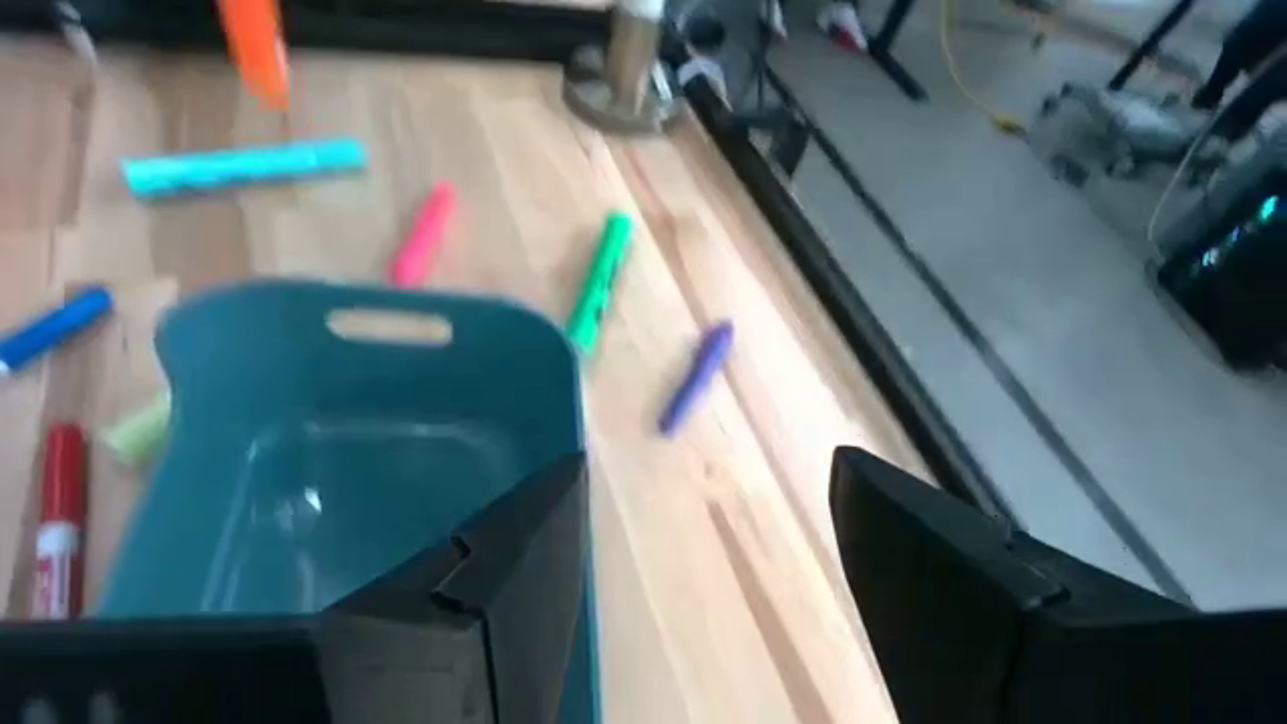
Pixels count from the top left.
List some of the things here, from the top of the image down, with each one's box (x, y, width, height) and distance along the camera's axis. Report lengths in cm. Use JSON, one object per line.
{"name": "black computer case", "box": [1156, 135, 131, 235], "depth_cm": 223.0}
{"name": "blue marker", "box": [121, 139, 247, 60], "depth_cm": 35.8}
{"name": "pink marker", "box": [390, 183, 64, 105], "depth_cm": 36.1}
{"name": "green marker", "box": [567, 211, 64, 145], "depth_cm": 36.7}
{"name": "teal plastic bin", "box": [97, 282, 486, 335], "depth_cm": 28.6}
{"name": "blue marker", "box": [0, 288, 113, 90], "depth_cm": 28.1}
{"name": "purple marker", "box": [660, 320, 74, 116], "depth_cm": 37.8}
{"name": "light green marker", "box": [103, 392, 68, 75], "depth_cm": 26.3}
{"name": "red marker", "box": [32, 424, 54, 195], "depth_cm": 24.1}

